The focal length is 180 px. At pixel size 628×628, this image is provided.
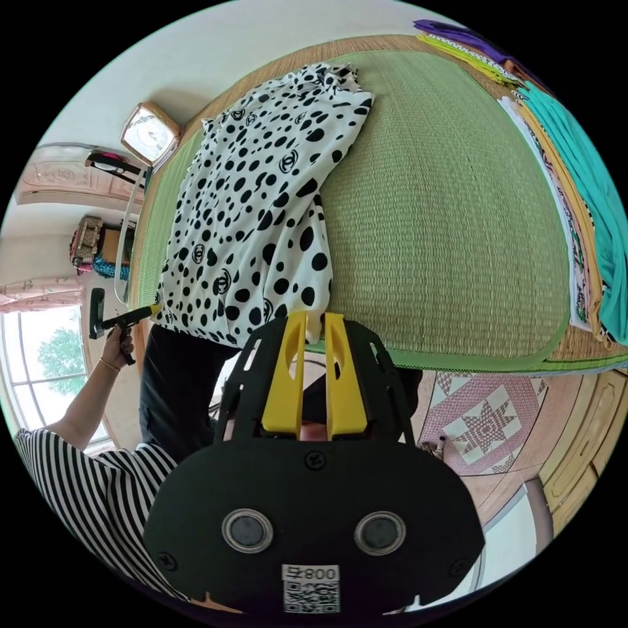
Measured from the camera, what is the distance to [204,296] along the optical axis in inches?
10.38

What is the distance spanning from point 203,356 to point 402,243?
45.3cm

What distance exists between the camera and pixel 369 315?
6.41 inches

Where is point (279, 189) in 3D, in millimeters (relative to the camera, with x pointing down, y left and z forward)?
(-162, 42, 194)

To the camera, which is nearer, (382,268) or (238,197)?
(382,268)

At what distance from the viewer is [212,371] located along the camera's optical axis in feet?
1.347

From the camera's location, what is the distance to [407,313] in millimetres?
148

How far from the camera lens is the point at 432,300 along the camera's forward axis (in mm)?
139

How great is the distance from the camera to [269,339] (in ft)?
0.311

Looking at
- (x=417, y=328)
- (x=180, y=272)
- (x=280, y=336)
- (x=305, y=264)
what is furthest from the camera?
(x=180, y=272)

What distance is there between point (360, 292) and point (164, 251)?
0.497 metres

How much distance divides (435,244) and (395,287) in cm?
5.6

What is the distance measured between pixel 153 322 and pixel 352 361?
0.531m

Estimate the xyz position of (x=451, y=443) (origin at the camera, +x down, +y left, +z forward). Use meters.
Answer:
(0.501, -0.559, 0.511)

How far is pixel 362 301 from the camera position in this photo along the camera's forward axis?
0.546 feet

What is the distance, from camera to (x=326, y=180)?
0.178 metres

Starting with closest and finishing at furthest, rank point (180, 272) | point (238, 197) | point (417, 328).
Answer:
point (417, 328)
point (238, 197)
point (180, 272)

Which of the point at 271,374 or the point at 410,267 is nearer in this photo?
the point at 271,374

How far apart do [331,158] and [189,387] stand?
0.490 metres

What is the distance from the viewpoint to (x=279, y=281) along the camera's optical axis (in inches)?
7.54

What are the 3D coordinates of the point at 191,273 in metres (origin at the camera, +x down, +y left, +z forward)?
(-0.083, 0.219, 0.283)

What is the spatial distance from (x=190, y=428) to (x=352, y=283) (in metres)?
0.419

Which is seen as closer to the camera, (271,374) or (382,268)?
(271,374)
